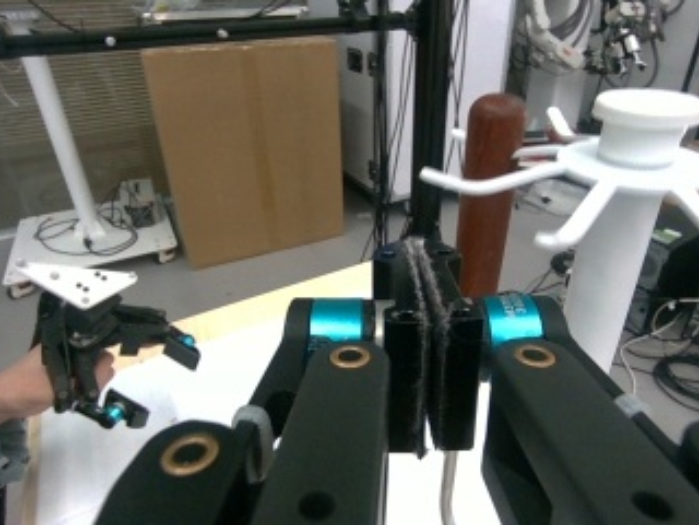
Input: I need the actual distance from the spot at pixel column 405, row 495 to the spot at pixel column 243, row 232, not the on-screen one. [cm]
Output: roughly 177 cm
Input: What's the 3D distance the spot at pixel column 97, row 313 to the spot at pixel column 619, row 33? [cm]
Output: roughly 303 cm
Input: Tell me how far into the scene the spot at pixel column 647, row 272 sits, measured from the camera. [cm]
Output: roughly 153 cm
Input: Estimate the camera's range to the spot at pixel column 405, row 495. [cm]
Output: roughly 49 cm
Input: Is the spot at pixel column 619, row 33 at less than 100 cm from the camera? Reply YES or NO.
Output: NO
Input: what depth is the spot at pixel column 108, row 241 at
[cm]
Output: roughly 217 cm
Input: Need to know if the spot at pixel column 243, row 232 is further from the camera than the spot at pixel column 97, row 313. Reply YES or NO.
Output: YES
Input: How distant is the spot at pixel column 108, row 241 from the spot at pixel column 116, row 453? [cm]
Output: roughly 184 cm
